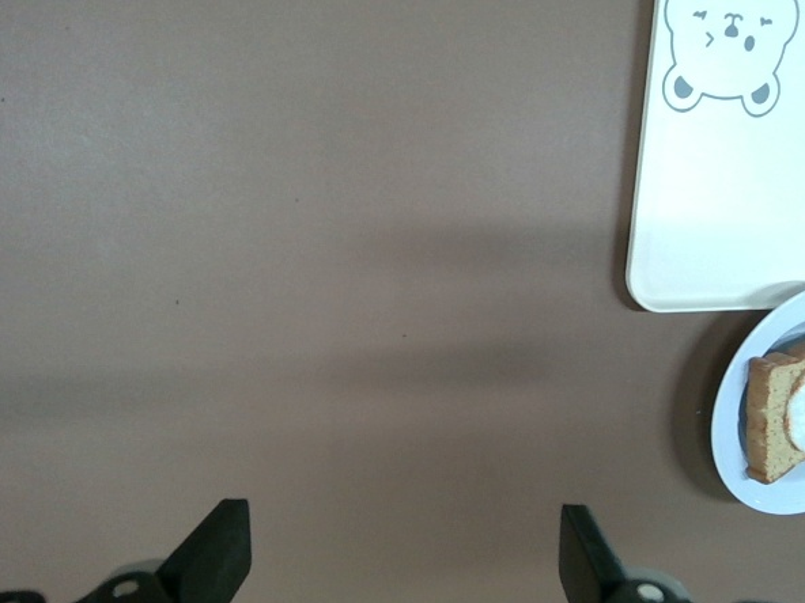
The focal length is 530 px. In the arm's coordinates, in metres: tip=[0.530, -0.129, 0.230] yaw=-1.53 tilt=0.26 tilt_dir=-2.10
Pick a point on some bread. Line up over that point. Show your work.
Bread: pixel (778, 374)
Where the gripper would land: (354, 347)
Error right in the image ~ 0.338 m
Error up in the image ~ -0.040 m
Image right, in the arm's axes = (cos(yaw), sin(yaw)) = (cos(-1.53), sin(-1.53)) = (0.041, -0.999)
Image up, in the arm's axes = (-sin(yaw), cos(yaw)) = (0.999, 0.041)
Move = error right * image right + error up * image up = 0.338 * (0.041, -0.999) + (-0.040) * (0.999, 0.041) = (-0.026, -0.339) m
New position = tip + move = (0.530, -0.129) + (-0.026, -0.339) = (0.504, -0.468) m
Length of the move = sqrt((-0.026)**2 + (-0.339)**2) = 0.340 m
Lined up before moving (within 0.02 m)? 0.340 >= 0.02, so no
